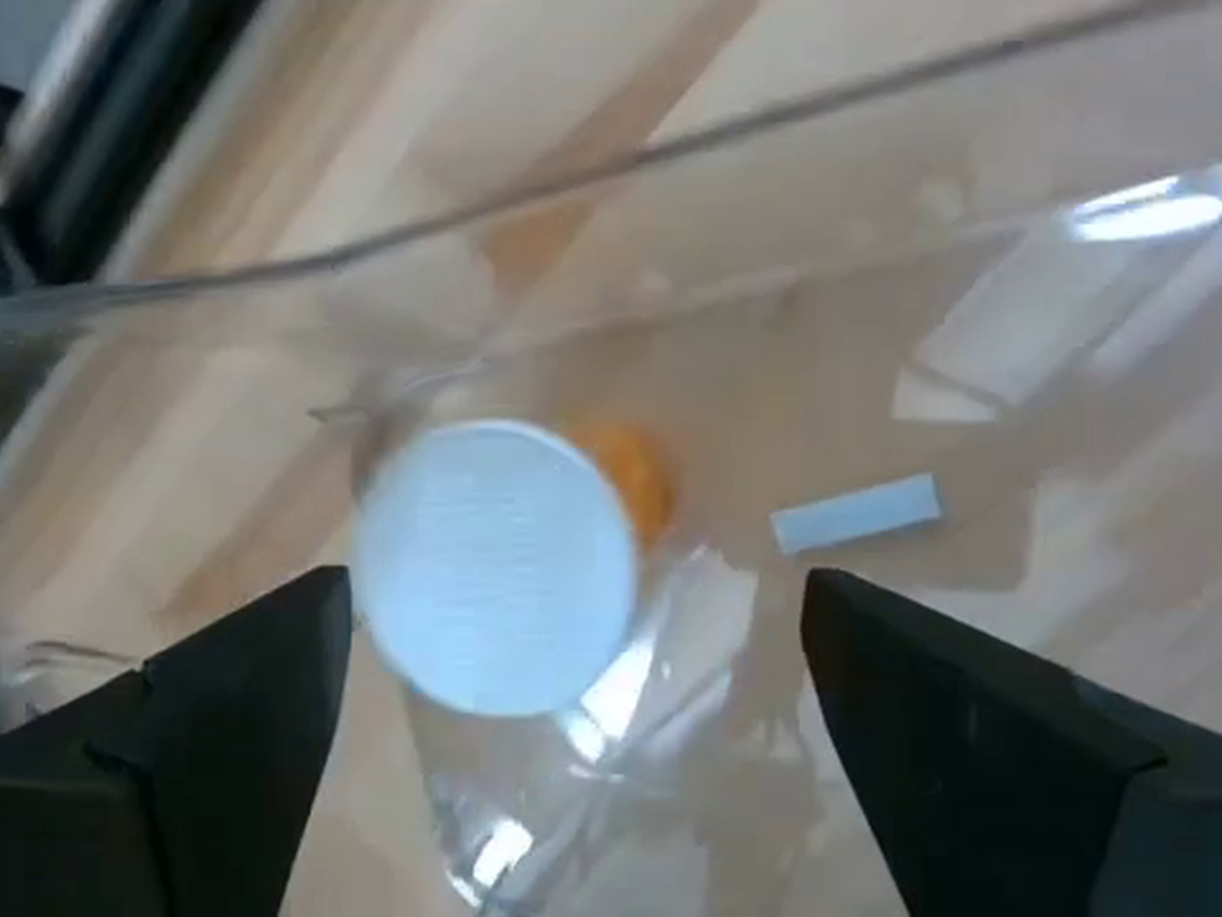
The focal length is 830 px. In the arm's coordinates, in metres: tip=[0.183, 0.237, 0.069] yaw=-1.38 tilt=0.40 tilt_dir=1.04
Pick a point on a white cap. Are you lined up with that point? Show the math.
White cap: at (495, 561)
Spot straight below the gripper: (607, 594)
Gap right in the image ≈ -0.017 m
Gap up in the image ≈ 0.003 m
Image right, in the arm's axes = (cos(yaw), sin(yaw)) = (cos(-1.38), sin(-1.38)) = (0.190, -0.982)
Image up, in the arm's axes = (-sin(yaw), cos(yaw)) = (0.982, 0.190)
Move = gap right × image right + gap up × image up = -0.017 × (0.190, -0.982) + 0.003 × (0.982, 0.190) = (0.000, 0.017) m
Goal = tip + move = (0.183, 0.237) + (0.000, 0.017) = (0.183, 0.254) m
Length of the move = √(0.000² + 0.017²) = 0.017 m
Lined up (within 0.02 m)? 0.017 < 0.02, so yes
